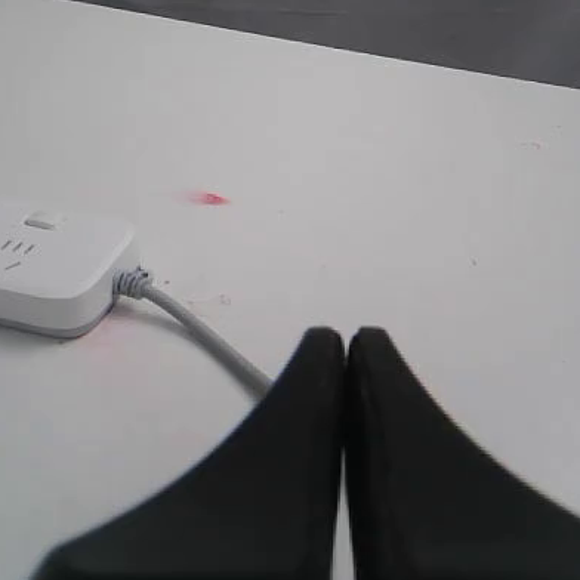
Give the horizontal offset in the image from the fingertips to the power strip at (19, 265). left: 156 mm
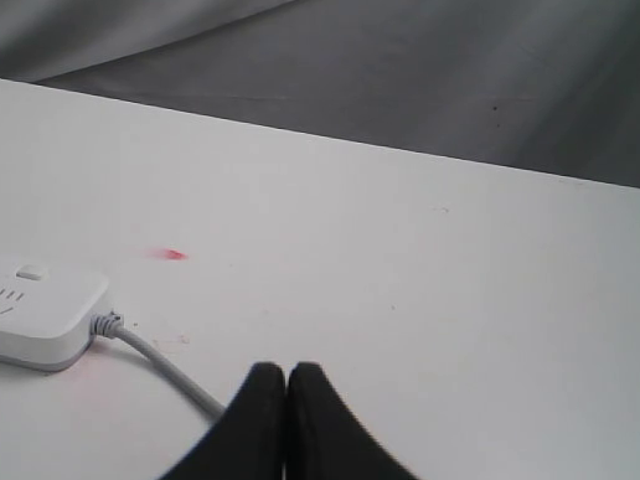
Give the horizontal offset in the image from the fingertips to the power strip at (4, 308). left: 161 mm
